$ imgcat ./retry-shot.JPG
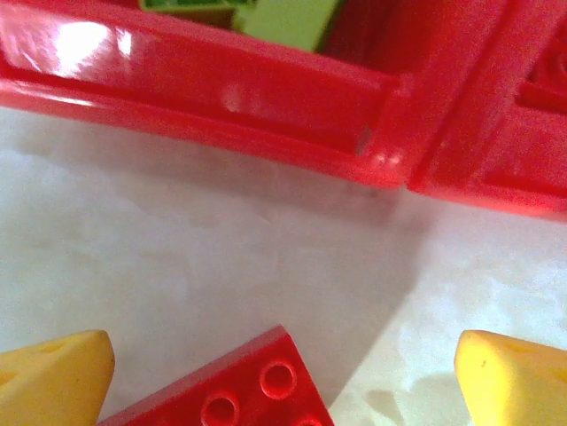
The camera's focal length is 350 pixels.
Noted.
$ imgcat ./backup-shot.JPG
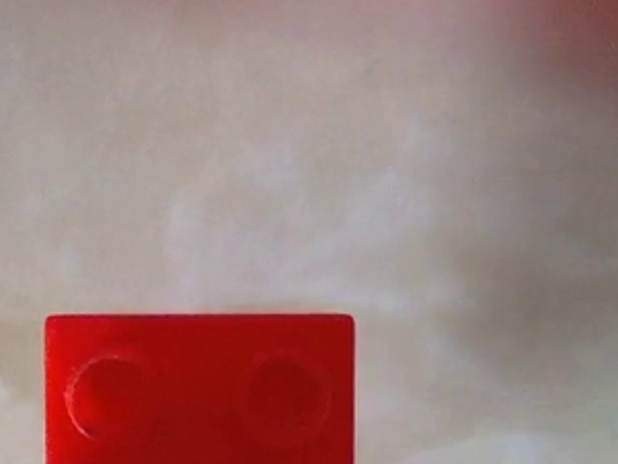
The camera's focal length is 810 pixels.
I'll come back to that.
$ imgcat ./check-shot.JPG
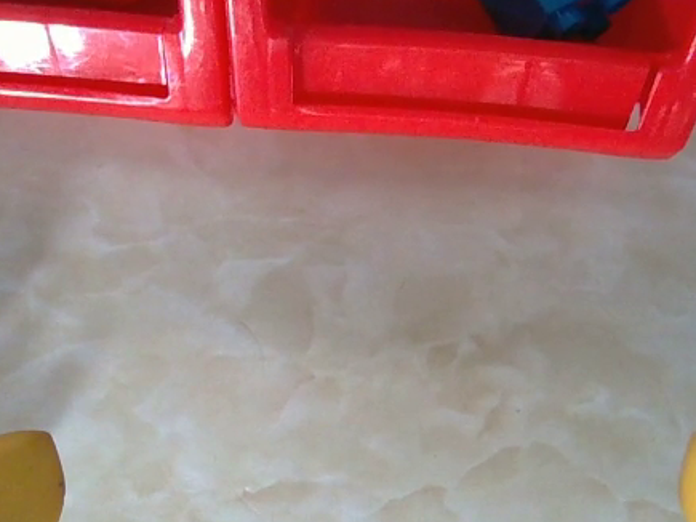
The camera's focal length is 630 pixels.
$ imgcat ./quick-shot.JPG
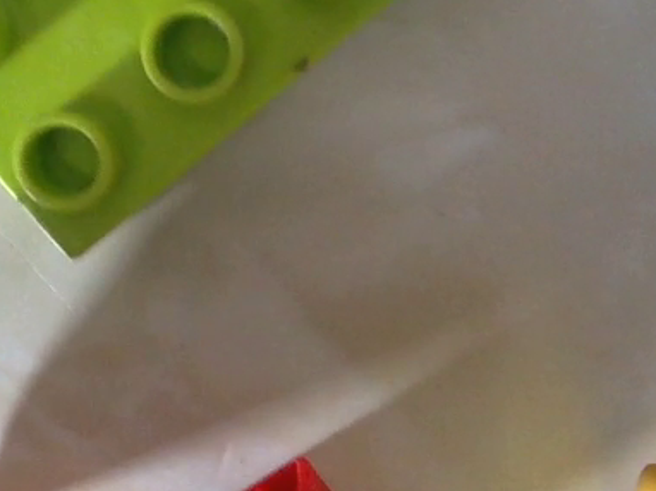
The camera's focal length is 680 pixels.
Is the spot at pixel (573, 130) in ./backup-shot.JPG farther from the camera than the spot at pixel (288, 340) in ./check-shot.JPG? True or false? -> false
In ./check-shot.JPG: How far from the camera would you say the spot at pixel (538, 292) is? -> approximately 7.4 inches
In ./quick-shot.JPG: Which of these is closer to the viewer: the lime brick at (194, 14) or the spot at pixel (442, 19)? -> the lime brick at (194, 14)
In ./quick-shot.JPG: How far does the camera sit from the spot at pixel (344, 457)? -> approximately 3.8 inches
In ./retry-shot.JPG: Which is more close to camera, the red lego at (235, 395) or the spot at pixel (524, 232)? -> the red lego at (235, 395)
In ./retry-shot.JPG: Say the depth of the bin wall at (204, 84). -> approximately 3.2 inches
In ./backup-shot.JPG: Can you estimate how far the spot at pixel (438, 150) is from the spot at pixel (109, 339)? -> approximately 2.9 inches
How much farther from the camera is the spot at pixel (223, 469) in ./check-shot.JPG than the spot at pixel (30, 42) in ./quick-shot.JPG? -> 4.7 inches
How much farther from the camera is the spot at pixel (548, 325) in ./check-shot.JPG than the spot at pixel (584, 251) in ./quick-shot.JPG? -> 3.7 inches
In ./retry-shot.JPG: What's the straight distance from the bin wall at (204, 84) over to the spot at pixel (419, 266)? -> approximately 3.6 inches
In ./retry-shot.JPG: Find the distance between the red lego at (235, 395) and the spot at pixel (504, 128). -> approximately 3.6 inches
